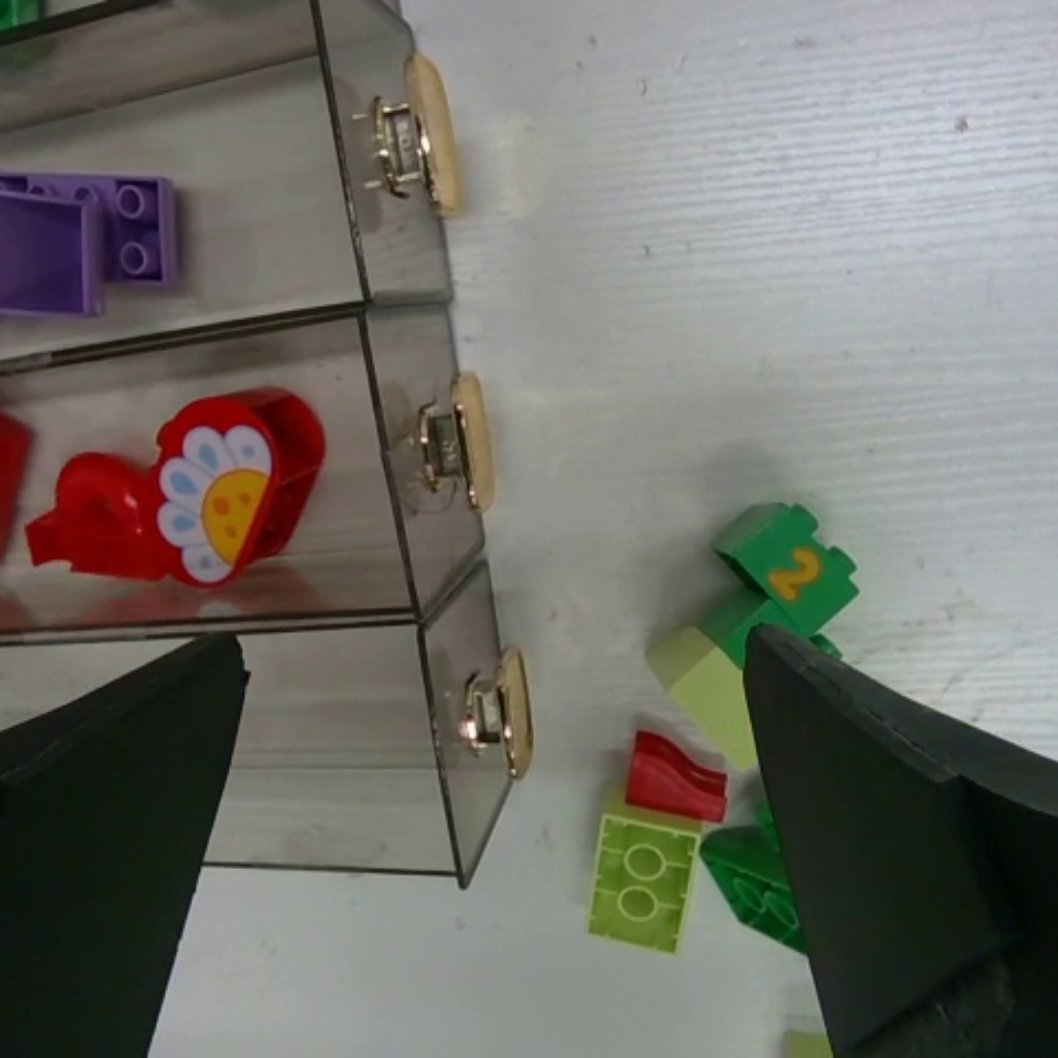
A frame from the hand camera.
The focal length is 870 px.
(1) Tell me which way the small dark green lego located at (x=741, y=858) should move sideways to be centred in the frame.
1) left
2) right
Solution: 1) left
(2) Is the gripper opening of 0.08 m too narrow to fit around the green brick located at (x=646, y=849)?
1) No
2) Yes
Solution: 1) No
